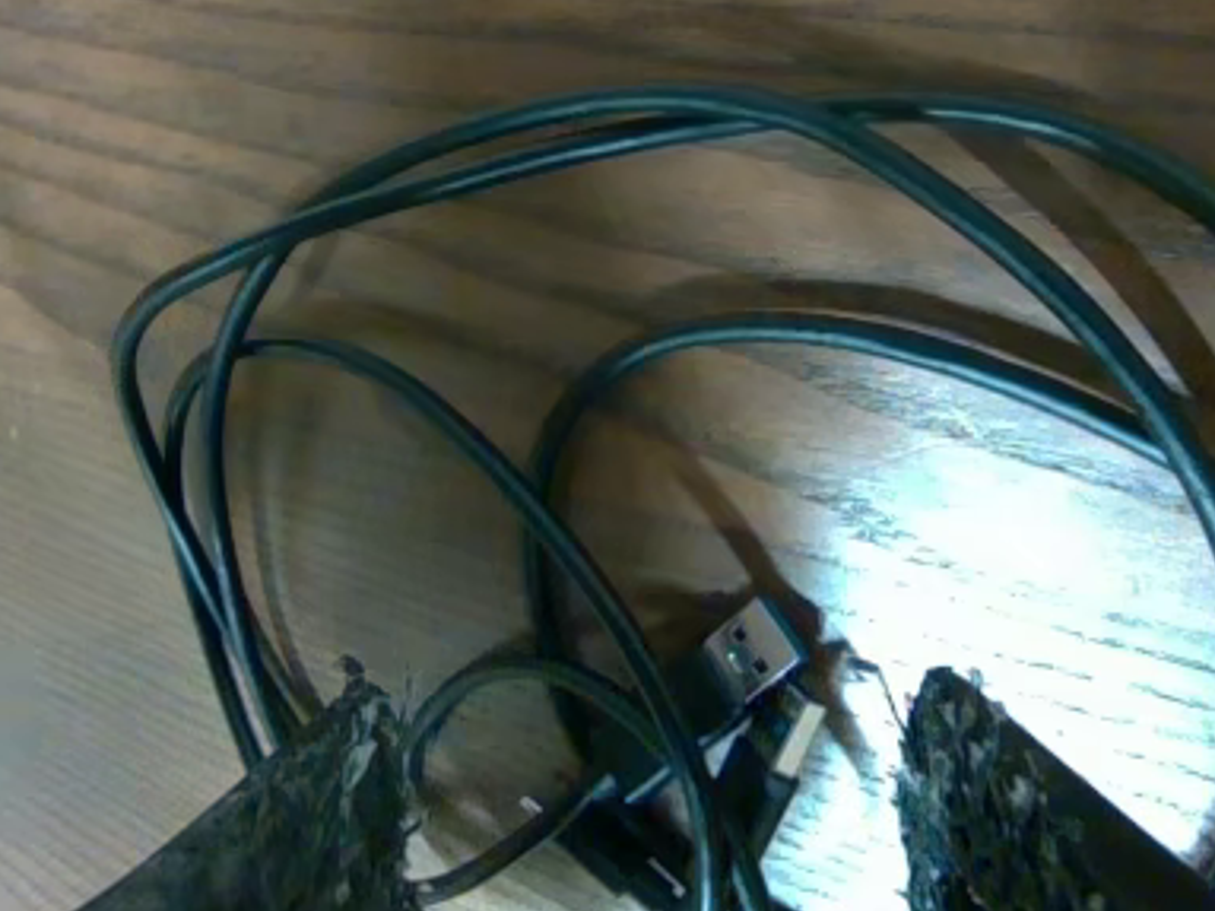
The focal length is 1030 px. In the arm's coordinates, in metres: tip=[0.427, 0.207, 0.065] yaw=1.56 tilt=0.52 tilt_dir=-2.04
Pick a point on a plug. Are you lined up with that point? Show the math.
Plug: pixel (737, 664)
Where the gripper would land: (856, 540)
Gap right in the image ≈ -0.017 m
Gap up in the image ≈ -0.022 m
Image right, in the arm's axes = (cos(yaw), sin(yaw)) = (cos(1.56), sin(1.56)) = (0.011, 1.000)
Image up, in the arm's axes = (-sin(yaw), cos(yaw)) = (-1.000, 0.011)
Move = gap right * image right + gap up * image up = -0.017 * (0.011, 1.000) + (-0.022) * (-1.000, 0.011) = (0.022, -0.017) m
Target = tip + move = (0.427, 0.207) + (0.022, -0.017) = (0.449, 0.190) m
Length of the move = sqrt(0.022^2 + (-0.017)^2) = 0.028 m
Lined up (within 0.02 m)? 0.028 >= 0.02, so no
